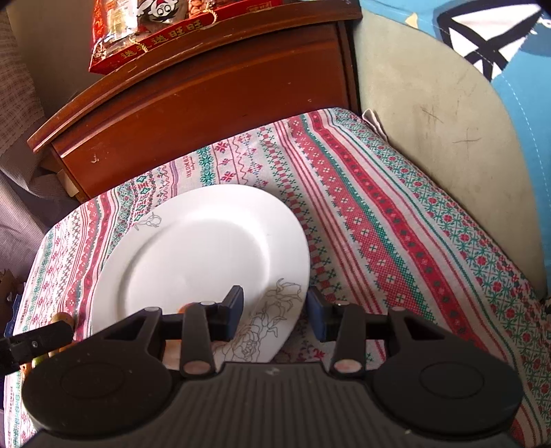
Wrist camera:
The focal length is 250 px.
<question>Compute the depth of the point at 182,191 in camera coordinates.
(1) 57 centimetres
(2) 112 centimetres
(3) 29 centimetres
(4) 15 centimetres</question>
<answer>3</answer>
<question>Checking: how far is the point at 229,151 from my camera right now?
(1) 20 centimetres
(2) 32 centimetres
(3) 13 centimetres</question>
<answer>2</answer>
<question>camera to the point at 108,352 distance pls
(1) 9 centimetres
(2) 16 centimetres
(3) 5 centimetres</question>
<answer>3</answer>
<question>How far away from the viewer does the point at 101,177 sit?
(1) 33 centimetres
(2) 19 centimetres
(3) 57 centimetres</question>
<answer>1</answer>
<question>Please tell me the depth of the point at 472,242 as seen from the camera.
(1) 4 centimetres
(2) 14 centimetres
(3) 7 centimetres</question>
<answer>2</answer>
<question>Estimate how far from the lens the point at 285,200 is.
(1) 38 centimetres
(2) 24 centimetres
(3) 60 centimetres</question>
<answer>2</answer>
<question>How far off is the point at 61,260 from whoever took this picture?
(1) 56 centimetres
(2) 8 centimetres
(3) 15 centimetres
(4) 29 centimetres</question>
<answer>4</answer>
